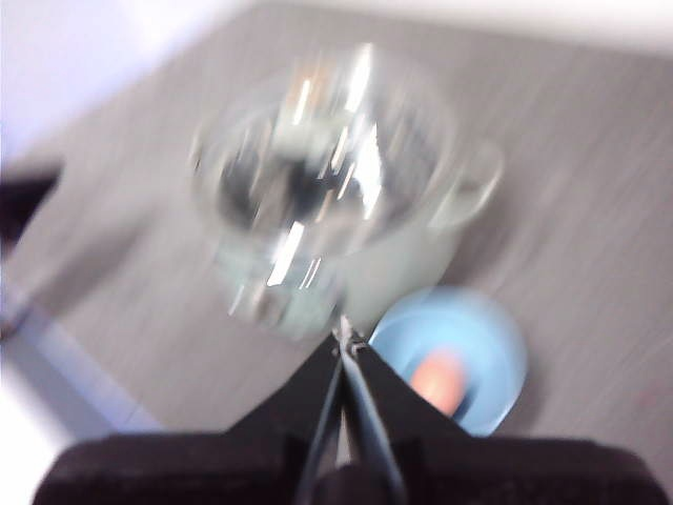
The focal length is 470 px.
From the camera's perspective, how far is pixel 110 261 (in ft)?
1.902

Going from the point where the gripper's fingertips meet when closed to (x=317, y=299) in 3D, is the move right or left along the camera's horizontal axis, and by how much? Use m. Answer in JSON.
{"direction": "left", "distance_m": 0.023}

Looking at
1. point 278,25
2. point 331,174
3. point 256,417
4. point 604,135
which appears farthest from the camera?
point 278,25

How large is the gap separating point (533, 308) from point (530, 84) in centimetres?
38.2

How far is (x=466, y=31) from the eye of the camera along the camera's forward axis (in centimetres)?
80.0

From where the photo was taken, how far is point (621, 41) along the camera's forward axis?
0.704m

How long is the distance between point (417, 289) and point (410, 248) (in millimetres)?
56

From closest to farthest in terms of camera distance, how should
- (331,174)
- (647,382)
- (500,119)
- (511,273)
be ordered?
1. (647,382)
2. (511,273)
3. (331,174)
4. (500,119)

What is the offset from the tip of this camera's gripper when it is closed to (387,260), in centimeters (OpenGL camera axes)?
(3.5, 1.8, -25.1)

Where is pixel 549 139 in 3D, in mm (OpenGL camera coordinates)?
(258, 141, -601)

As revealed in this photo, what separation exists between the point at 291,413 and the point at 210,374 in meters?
0.400

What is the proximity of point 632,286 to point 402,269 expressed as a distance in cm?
22.6

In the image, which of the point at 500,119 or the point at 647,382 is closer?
the point at 647,382

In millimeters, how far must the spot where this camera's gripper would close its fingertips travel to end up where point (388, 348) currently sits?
282

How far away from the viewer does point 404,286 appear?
16.40 inches

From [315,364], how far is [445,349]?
333mm

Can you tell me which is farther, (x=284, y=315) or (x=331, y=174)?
(x=331, y=174)

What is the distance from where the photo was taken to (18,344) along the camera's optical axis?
518mm

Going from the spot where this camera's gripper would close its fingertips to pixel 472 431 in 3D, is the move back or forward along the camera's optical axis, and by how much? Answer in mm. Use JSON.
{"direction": "forward", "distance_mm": 220}

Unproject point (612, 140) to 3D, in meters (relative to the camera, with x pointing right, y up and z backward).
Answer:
(0.325, 0.135, -0.579)

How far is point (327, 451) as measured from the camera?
0.100 m

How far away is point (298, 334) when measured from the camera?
47.3 centimetres

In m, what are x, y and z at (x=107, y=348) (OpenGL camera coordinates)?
(-0.246, -0.101, -0.494)

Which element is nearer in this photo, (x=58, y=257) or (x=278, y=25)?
(x=58, y=257)

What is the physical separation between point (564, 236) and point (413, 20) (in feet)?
1.786

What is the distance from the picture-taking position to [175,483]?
52 millimetres

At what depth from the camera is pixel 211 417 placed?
0.427 meters
